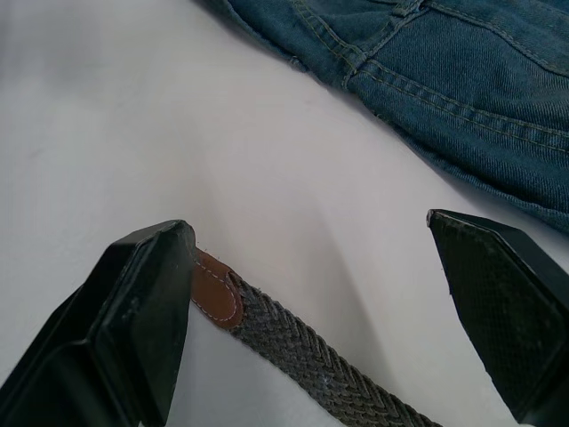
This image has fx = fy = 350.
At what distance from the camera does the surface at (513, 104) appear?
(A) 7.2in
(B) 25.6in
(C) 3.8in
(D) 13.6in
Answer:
(A) 7.2in
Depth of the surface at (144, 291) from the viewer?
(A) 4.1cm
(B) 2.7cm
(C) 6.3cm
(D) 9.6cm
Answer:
(C) 6.3cm
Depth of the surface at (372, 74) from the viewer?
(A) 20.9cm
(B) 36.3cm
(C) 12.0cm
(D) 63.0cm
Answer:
(A) 20.9cm
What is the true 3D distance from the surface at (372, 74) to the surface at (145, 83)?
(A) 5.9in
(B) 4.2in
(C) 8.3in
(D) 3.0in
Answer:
(A) 5.9in
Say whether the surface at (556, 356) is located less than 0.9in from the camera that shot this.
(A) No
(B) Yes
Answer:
(A) No
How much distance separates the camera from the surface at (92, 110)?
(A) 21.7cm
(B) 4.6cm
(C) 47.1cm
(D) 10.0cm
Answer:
(A) 21.7cm
